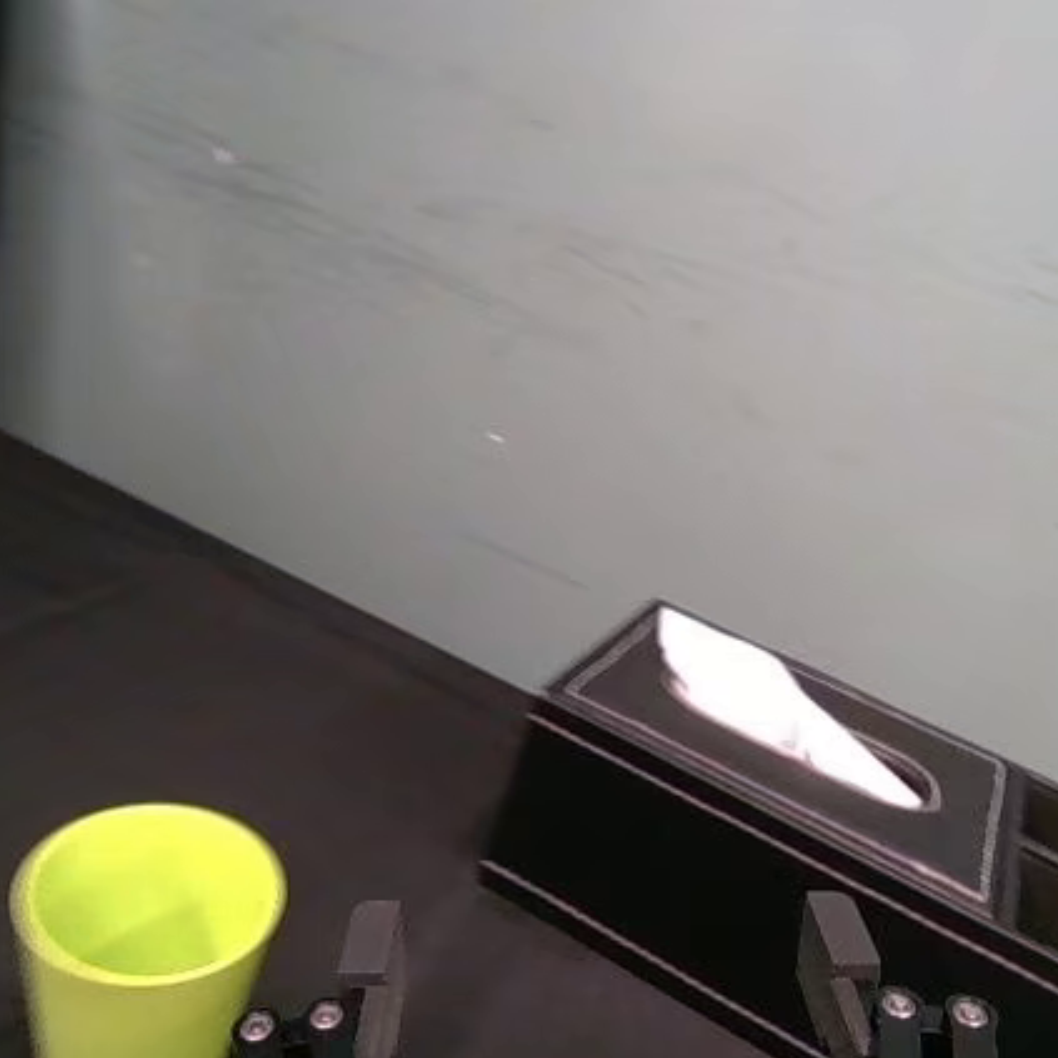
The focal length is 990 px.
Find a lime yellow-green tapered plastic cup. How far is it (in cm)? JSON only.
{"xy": [148, 906], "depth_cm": 28.5}
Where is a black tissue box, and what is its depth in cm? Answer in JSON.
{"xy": [671, 839], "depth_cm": 35.6}
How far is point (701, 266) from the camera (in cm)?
68.7
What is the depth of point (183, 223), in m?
0.872
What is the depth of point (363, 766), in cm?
45.3
